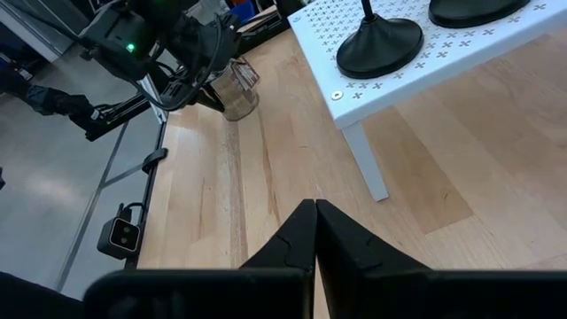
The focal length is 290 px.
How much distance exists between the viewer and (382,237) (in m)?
0.28

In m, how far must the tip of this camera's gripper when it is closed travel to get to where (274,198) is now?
0.27

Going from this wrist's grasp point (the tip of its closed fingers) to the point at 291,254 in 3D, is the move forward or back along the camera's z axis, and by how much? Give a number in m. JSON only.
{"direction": "back", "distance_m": 0.045}

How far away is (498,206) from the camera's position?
0.829 ft

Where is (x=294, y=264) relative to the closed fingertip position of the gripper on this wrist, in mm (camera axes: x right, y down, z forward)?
(-8, 3, -50)

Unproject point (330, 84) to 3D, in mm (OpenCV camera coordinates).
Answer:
(39, -64, 239)

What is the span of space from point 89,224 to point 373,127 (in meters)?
2.33

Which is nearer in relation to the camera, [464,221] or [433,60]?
[433,60]

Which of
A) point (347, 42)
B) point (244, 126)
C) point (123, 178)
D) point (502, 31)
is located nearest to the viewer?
point (502, 31)

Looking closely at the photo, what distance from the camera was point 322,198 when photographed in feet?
1.13

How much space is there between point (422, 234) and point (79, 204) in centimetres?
273.5

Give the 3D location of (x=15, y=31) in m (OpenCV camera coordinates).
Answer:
(-4.278, -2.074, 4.546)

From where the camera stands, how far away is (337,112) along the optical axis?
0.704 ft

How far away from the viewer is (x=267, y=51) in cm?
63.9

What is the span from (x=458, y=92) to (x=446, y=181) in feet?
0.42

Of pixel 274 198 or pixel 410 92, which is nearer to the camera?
pixel 410 92

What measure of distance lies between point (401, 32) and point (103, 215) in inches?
92.79

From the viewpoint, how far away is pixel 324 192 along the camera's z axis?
0.35m

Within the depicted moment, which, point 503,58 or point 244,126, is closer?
point 503,58

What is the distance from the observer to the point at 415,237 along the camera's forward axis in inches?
10.59

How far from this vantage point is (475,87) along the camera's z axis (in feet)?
1.11

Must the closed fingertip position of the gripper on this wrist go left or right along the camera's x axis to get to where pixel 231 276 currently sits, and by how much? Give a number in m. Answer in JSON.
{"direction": "left", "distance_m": 0.017}

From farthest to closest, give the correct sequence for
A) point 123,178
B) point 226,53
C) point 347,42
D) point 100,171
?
point 100,171, point 123,178, point 226,53, point 347,42

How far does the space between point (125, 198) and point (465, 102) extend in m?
2.24

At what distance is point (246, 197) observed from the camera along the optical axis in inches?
15.75

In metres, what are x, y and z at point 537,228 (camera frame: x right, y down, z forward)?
(0.205, 0.054, 0.231)

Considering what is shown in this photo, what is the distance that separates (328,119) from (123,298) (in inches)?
15.82
